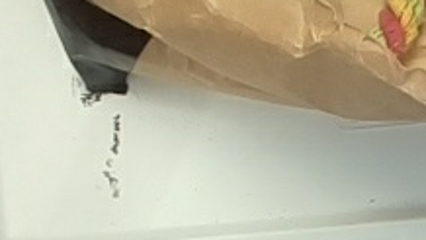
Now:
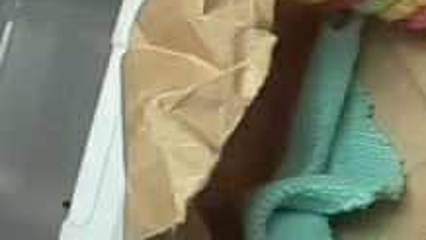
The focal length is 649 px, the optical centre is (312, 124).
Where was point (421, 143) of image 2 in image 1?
out of view
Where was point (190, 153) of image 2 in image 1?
out of view
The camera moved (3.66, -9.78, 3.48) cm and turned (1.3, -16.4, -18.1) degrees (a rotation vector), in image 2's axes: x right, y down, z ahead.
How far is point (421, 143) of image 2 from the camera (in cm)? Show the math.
Match in image 1: out of view, so can't triangulate
Estimated depth ≈ 24.7 cm
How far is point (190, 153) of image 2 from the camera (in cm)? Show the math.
Match in image 1: out of view, so can't triangulate
Estimated depth ≈ 15.1 cm
